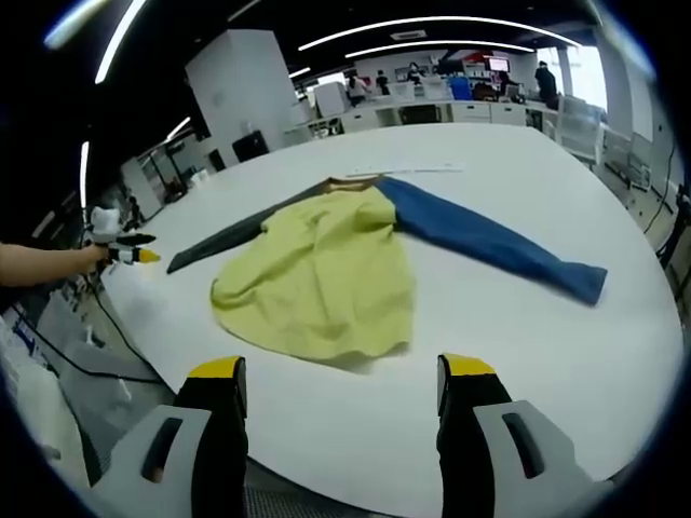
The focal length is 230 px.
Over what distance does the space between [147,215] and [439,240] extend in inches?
252.31

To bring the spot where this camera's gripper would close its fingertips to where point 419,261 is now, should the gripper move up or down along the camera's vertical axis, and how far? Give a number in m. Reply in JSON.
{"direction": "up", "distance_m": 0.053}

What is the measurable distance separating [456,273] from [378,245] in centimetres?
11.1

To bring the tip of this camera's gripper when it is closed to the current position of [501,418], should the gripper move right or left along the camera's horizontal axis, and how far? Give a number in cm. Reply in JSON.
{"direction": "right", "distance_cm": 4.1}

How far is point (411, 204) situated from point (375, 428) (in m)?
0.32

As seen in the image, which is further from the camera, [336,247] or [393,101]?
[393,101]

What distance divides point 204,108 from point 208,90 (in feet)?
1.02

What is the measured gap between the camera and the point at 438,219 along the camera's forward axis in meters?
0.31

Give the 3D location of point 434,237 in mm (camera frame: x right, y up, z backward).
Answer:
(123, 29, -283)

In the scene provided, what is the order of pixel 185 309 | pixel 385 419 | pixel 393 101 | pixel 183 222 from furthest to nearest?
pixel 393 101
pixel 183 222
pixel 185 309
pixel 385 419

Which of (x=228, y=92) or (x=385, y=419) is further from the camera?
(x=228, y=92)

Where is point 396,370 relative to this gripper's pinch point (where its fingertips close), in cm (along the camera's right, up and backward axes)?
(3.8, -4.3, -5.4)

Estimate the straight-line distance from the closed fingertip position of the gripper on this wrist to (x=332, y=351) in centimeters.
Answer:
8.9

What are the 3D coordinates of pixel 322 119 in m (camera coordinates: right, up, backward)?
(-0.211, 1.560, -2.194)

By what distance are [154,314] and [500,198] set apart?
2.311 ft

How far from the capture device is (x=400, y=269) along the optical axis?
0.857 ft

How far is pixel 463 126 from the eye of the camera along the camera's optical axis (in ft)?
2.37

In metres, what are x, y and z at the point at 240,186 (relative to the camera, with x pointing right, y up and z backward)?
(-0.408, 0.297, -0.828)

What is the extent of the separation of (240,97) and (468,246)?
3.28m

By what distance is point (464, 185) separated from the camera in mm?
381

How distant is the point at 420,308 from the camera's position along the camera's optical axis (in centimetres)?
22.4

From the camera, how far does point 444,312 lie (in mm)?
210

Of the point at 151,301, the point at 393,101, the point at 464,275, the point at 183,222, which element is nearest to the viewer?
the point at 464,275

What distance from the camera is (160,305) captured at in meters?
0.37

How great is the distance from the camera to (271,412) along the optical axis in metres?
0.17

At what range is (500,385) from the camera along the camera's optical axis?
6.4 centimetres

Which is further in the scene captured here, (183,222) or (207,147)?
(207,147)
